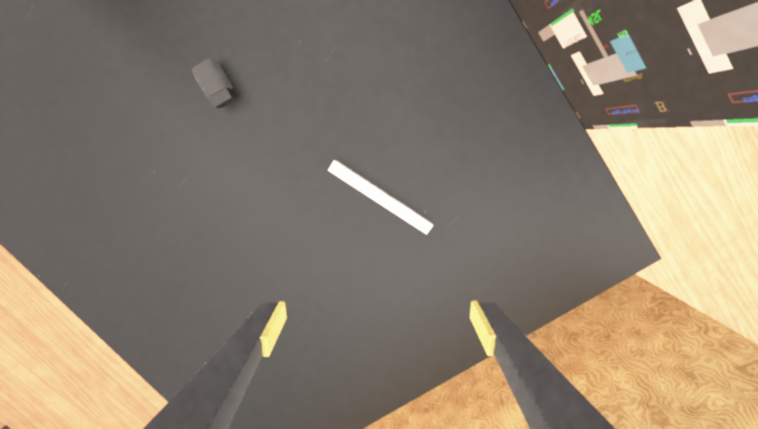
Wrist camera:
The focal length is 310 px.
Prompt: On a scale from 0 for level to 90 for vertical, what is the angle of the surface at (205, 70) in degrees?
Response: 2

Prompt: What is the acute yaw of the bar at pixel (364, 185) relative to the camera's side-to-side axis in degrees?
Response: 33

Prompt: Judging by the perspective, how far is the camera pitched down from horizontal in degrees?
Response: 75

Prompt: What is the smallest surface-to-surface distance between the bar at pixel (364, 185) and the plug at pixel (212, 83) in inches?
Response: 4.4

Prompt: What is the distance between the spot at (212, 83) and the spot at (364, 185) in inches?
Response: 6.8

